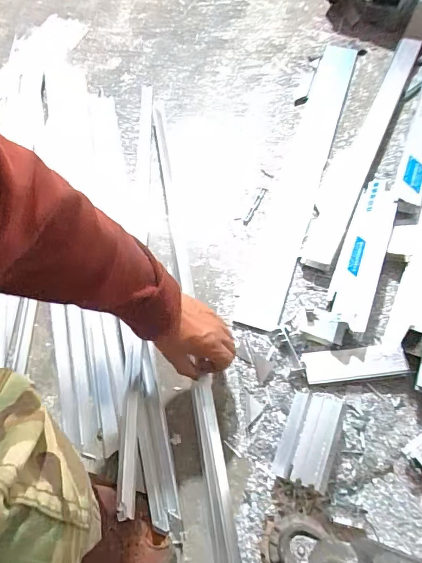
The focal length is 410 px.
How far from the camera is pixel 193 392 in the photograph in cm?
58.3

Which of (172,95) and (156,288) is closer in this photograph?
(156,288)

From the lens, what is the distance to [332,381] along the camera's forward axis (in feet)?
1.86

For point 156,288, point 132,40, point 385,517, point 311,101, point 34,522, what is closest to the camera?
point 34,522

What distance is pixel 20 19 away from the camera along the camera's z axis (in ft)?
3.29

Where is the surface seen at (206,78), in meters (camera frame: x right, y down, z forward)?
(-0.009, -0.430, 0.875)

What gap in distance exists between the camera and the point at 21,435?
14.9 cm

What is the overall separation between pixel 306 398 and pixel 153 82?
0.72m

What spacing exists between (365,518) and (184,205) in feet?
1.75

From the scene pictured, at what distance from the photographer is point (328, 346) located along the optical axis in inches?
23.29

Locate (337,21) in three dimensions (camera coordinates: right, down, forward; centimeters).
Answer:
(26.7, -54.9, 87.5)

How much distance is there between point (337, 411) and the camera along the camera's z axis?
20.33 inches

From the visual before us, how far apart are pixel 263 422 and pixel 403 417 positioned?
18.6cm

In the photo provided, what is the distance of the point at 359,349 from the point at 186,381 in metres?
0.25

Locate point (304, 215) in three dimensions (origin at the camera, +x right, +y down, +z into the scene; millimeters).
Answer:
(157, -112, 699)

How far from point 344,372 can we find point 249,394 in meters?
0.13

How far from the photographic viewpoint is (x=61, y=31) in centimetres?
97.1

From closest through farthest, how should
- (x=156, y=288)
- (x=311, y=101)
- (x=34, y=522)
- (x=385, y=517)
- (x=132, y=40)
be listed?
1. (x=34, y=522)
2. (x=156, y=288)
3. (x=385, y=517)
4. (x=311, y=101)
5. (x=132, y=40)

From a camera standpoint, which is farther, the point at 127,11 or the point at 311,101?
the point at 127,11

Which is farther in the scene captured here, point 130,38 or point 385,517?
point 130,38

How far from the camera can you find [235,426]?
0.56m

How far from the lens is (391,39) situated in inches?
34.66

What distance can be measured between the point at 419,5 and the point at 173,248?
73.9cm
